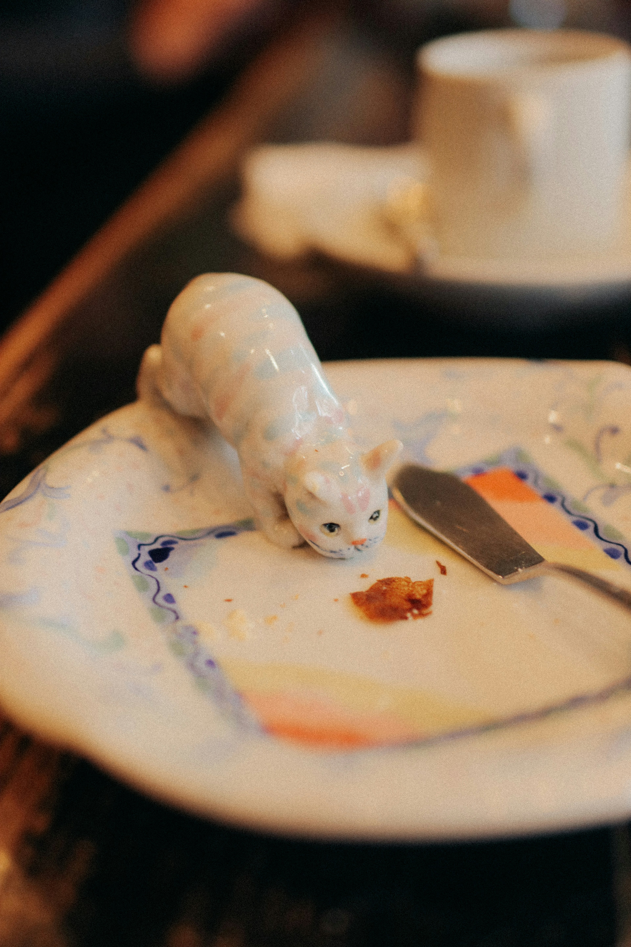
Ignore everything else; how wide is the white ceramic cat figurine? 27 mm.
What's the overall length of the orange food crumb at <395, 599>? 17 mm.
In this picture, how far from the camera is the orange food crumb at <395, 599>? 275 mm.
